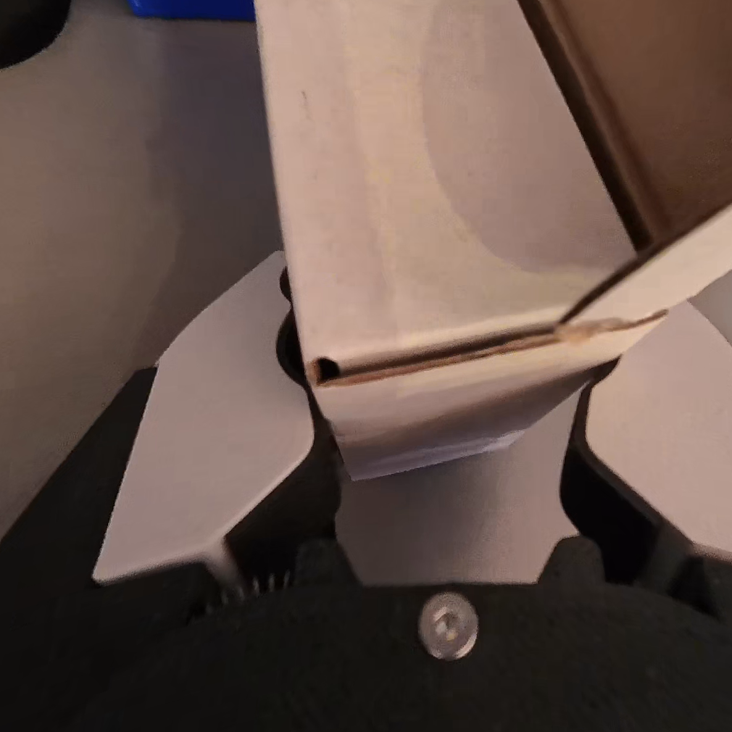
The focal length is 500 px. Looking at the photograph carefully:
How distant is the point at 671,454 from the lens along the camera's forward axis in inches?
2.71

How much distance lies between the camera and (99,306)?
6.75 inches

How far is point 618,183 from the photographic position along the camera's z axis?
0.227 feet

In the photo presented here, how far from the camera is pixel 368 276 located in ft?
0.226

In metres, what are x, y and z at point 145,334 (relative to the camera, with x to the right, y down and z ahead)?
(-0.066, -0.013, 0.170)

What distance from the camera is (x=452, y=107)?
76 mm

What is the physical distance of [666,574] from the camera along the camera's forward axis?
0.063 m

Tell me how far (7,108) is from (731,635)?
0.809 feet

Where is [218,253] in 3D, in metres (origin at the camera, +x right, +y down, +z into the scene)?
(-0.050, -0.041, 0.182)

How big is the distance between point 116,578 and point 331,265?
0.044m

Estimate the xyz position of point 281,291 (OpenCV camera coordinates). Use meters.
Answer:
(-0.018, -0.018, 0.113)

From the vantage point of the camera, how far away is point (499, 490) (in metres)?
0.168

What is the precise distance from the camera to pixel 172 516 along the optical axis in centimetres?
7.4

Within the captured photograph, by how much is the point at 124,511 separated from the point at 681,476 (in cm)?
7.5

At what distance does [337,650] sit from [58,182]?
187mm

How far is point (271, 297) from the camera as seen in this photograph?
0.111m

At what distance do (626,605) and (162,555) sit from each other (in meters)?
0.054

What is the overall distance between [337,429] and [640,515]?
4.9 centimetres
